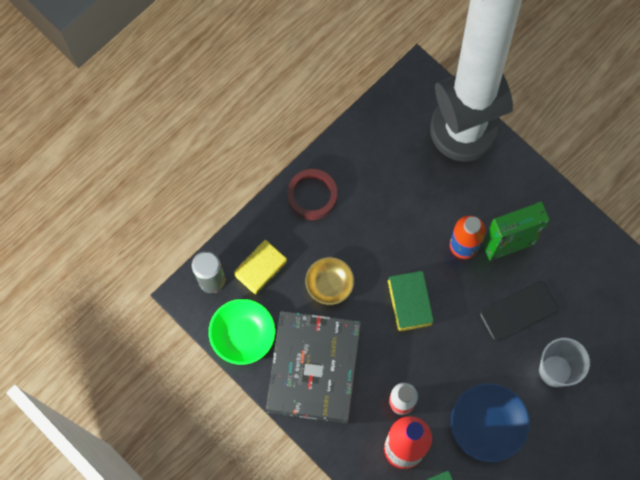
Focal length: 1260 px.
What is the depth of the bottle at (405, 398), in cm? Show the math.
Real span ≈ 4.6 cm
Edges: (391, 394), (415, 402)
Apparent span = √((415 − 391)² + (402 − 394)²) = 25 px
Distance = focal length × real span / apparent span = 1260 × 4.6 / 25 = 231.8 cm
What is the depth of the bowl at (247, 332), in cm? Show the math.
Real span ≈ 12.5 cm
Edges: (209, 332), (273, 332)
Apparent span = 273 − 209 = 64 px
Distance = focal length × real span / apparent span = 1260 × 12.5 / 64 = 246.1 cm
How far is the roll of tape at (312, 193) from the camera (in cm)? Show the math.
Real span ≈ 10.4 cm
Edges: (312, 169), (312, 219)
Apparent span = 219 − 169 = 50 px
Distance = focal length × real span / apparent span = 1260 × 10.4 / 50 = 262.1 cm
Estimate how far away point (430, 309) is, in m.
2.461
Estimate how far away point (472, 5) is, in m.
2.045
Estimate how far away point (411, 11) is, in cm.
363.2
